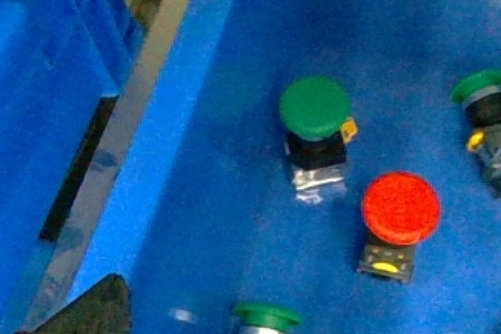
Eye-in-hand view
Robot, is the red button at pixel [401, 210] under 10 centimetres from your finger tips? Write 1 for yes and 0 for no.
0
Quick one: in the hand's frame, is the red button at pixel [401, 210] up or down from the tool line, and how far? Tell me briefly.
The gripper should go 10.1 centimetres down.
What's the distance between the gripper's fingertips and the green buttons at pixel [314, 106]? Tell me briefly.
23.4 centimetres from the fingertips.
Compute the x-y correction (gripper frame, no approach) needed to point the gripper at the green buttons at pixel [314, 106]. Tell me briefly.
Move the gripper 1.0 centimetres left and 7.0 centimetres down.
